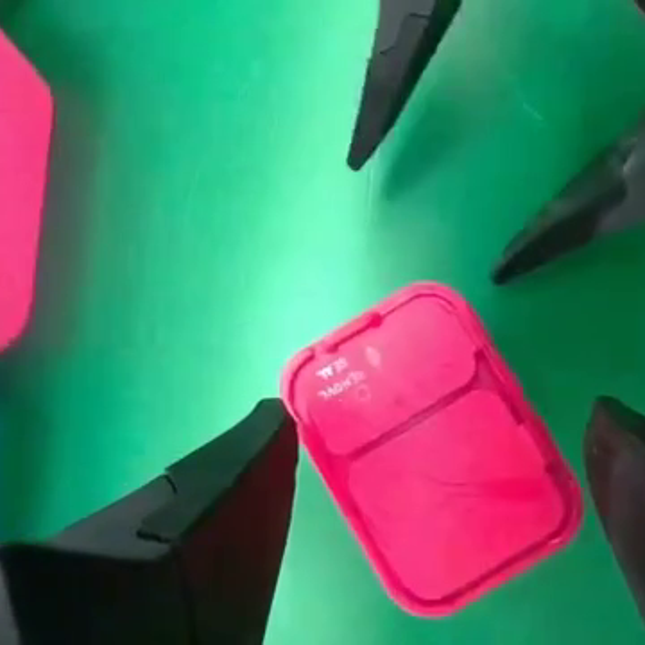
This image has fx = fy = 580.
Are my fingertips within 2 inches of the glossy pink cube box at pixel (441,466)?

yep

